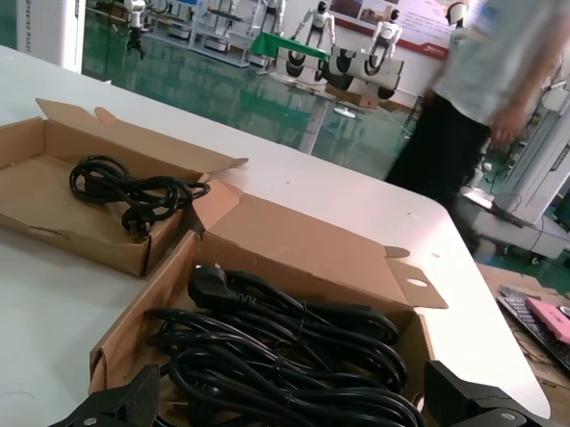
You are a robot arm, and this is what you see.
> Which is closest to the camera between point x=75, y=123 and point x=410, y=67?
I'd say point x=75, y=123.
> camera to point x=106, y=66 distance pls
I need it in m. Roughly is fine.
Looks like 3.3 m.
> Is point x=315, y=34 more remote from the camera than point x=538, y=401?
yep
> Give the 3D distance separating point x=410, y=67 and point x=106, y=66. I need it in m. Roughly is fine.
That's roughly 3.3 m.
